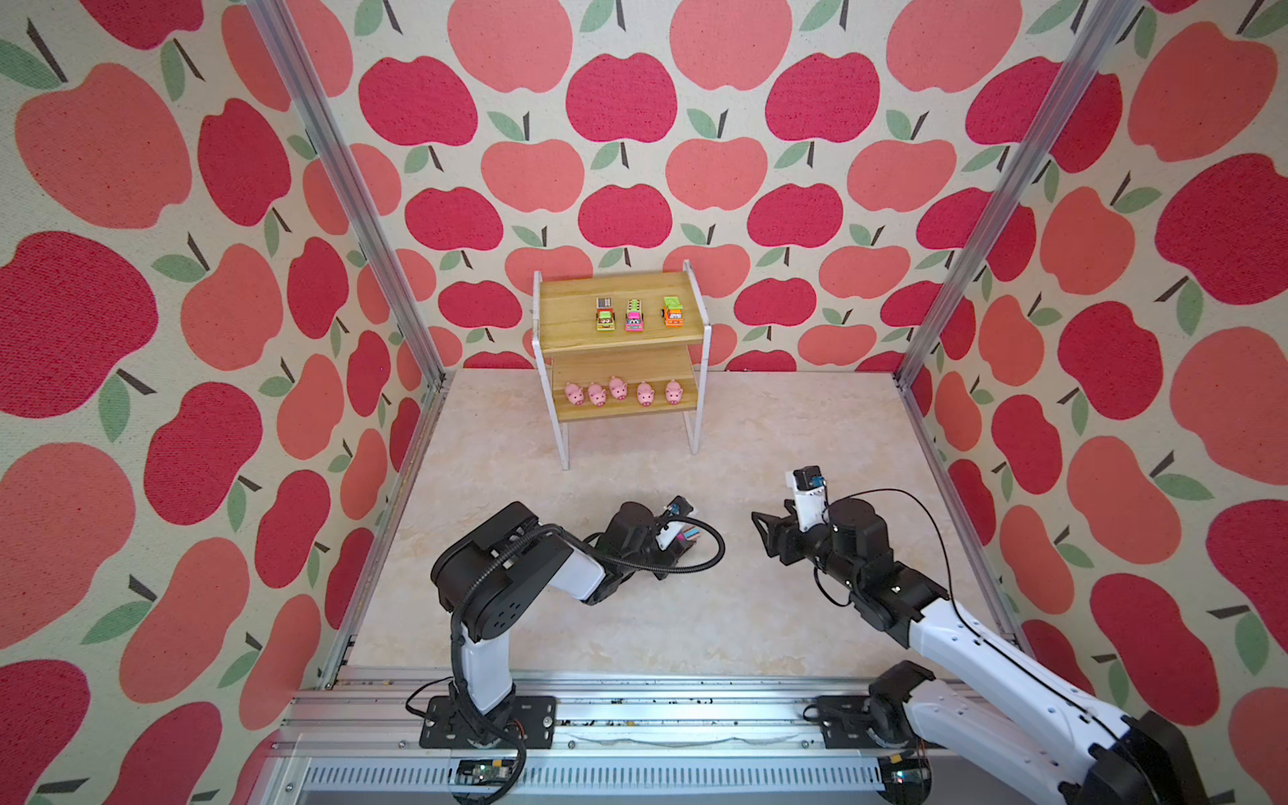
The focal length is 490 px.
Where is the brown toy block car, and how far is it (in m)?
(606, 316), 0.821 m
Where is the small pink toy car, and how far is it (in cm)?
(634, 323), 82.4 cm
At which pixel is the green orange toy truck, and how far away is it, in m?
(672, 313), 0.832 m
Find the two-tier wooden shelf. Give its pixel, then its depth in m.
(608, 349), 0.816 m
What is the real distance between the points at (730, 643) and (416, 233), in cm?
97.5
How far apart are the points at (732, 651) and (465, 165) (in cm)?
97.7
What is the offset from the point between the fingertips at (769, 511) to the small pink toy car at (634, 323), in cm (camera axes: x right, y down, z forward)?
-22.6, -31.6, -0.4
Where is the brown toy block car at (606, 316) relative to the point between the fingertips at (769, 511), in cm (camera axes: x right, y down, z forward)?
-27.4, -32.7, -0.6
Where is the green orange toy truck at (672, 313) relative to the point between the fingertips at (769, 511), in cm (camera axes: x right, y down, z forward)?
-16.3, -33.4, 0.4
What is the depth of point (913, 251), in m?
1.023
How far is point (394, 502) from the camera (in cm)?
106.3
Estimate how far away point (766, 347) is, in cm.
121.7
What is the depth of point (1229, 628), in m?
0.569
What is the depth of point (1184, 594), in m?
0.620
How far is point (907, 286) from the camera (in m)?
1.085
